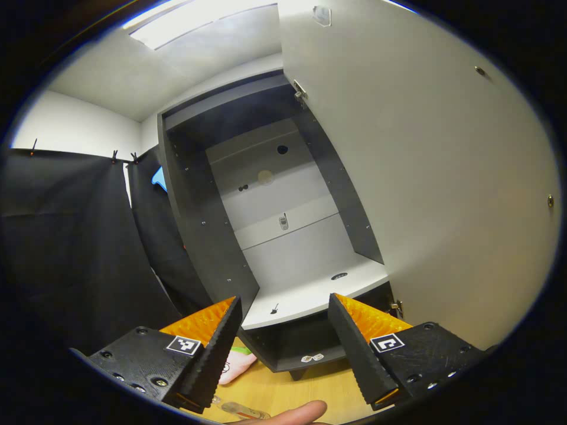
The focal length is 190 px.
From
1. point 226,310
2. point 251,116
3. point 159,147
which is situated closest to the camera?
point 226,310

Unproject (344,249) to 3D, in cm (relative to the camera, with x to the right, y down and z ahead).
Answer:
(19.7, 13.5, 57.0)

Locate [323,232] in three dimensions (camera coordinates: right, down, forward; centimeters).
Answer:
(12.6, 7.3, 57.7)

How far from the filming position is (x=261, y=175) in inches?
23.93

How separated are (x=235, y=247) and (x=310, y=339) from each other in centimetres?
39.0

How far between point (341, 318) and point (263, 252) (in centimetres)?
48.3

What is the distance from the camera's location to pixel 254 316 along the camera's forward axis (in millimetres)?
349

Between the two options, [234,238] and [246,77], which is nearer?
[246,77]

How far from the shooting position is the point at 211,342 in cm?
7.0

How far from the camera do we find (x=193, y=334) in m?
0.075

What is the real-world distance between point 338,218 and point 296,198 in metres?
0.152

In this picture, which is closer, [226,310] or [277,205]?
[226,310]

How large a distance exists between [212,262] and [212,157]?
44.6 cm

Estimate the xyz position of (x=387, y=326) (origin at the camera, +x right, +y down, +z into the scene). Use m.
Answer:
(0.061, 0.077, 0.078)

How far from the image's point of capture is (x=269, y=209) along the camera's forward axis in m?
0.591

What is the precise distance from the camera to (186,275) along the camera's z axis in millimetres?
767

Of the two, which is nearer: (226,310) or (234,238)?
(226,310)

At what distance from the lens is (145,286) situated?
0.657 metres

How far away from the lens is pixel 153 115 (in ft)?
4.845

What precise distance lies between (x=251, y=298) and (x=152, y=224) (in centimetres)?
73.1

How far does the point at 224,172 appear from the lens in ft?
2.005

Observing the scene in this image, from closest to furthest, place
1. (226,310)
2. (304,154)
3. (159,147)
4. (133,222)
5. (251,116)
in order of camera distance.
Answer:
(226,310) → (159,147) → (251,116) → (304,154) → (133,222)

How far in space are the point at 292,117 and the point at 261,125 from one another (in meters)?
0.123
